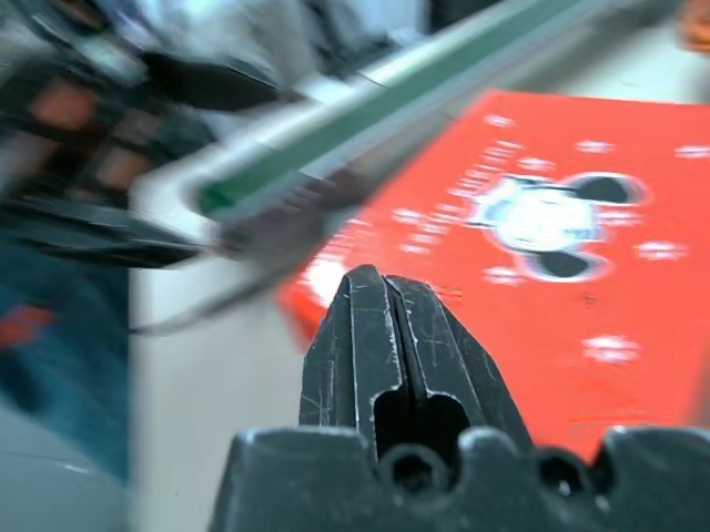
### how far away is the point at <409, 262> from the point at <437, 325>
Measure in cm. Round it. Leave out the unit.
11

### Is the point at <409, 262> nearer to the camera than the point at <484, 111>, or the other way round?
point at <409, 262>

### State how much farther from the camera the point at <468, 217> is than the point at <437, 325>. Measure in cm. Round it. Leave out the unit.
12

